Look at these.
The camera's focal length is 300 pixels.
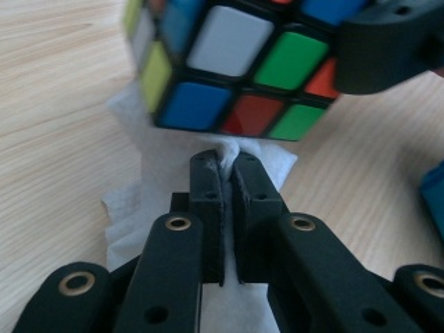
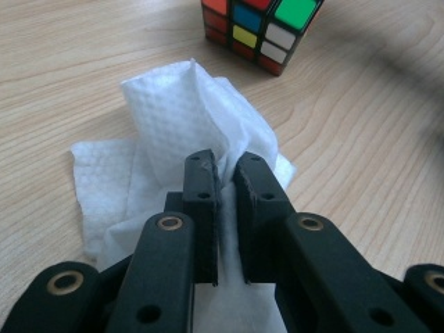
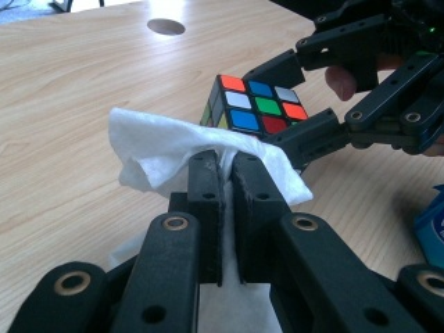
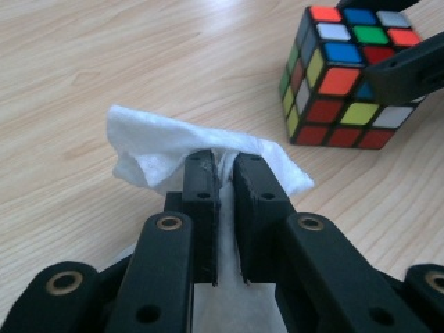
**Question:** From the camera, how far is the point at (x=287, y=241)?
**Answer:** It's roughly 6.9 cm from the lens.

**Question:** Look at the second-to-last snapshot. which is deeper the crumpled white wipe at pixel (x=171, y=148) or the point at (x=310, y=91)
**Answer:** It's the point at (x=310, y=91).

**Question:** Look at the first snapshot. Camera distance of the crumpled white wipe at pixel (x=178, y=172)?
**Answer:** I'd say 10.6 cm.

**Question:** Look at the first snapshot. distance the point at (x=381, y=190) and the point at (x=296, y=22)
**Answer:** Just about 16.3 cm.

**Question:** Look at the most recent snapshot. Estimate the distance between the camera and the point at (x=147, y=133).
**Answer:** Roughly 9.8 cm from the viewpoint.

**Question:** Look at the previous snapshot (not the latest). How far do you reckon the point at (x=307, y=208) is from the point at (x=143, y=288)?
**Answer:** That's roughly 19.4 cm.

